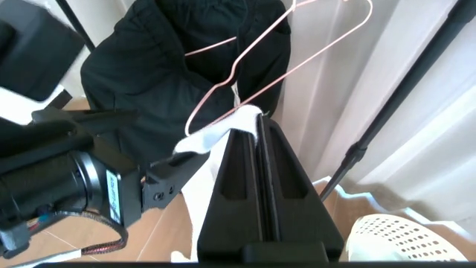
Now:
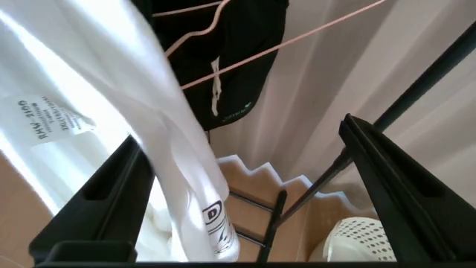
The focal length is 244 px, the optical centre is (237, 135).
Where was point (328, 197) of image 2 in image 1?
[355, 198]
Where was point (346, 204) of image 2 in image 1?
[374, 204]
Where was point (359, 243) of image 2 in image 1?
[388, 241]
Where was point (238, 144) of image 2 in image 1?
hidden
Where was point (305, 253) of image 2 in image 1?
hidden
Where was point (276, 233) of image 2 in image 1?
hidden
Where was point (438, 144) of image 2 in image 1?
[454, 142]
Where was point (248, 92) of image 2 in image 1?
[265, 105]
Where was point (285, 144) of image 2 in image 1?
[308, 147]
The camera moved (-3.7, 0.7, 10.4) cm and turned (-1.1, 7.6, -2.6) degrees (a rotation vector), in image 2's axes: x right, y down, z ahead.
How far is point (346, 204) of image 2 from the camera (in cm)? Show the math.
In image 1: (374, 204)
Lens distortion: small
Without the rotation = (374, 204) rotated by (1.1, -7.6, 2.6) degrees = (331, 200)
Shift in x = 331 - 346 = -15 px
Pixels from centre = 331 - 237 = 94 px
Depth = (focal length × move right - pixels from centre × move ahead) / shift = (244 × (-3.7) - 94 × 10.4) / (-15) = (-902.8 - 977.6) / (-15) = -1880.4 / (-15) = 125.4 cm
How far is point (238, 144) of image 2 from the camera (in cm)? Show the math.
In image 1: hidden, so can't triangulate
Depth ≈ 120.9 cm
